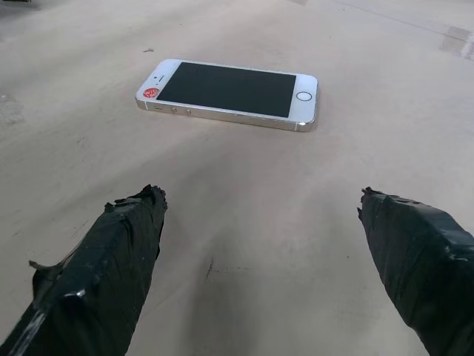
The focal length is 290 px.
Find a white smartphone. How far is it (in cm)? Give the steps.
Position in the image: (227, 93)
Edge pixels: (145, 81), (317, 105)
Apparent span = sqrt((317 - 145)^2 + (105 - 81)^2) = 174 px
True span ≈ 11.8 cm
Depth = focal length * true span / apparent span = 290 * 11.8 / 174 = 19.7 cm
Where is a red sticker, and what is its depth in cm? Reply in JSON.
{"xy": [150, 93], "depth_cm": 19.3}
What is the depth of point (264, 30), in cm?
26.5
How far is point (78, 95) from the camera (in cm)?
20.1
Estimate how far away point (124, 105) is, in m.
0.193
